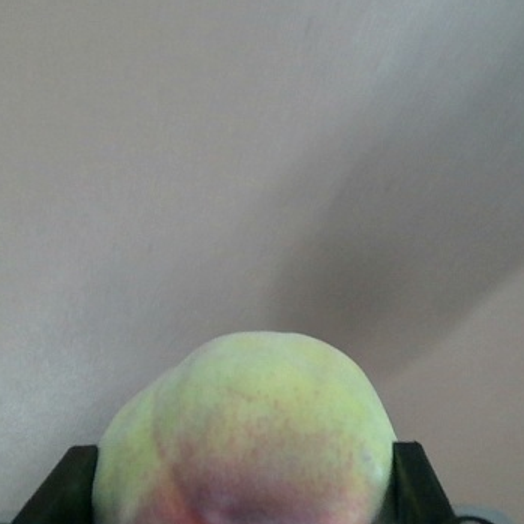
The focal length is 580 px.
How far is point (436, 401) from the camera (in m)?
0.25
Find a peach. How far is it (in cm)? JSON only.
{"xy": [242, 479], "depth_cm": 12.8}
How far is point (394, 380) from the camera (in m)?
0.25
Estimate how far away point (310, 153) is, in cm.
23.7
